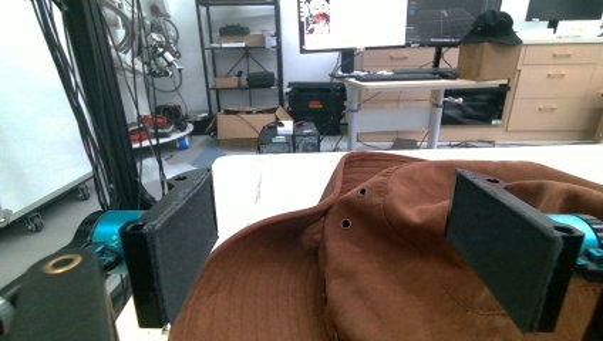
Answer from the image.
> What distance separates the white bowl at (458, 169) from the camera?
I don't see any white bowl in this image.
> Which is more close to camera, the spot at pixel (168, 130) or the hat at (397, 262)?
The hat at (397, 262) is nearer.
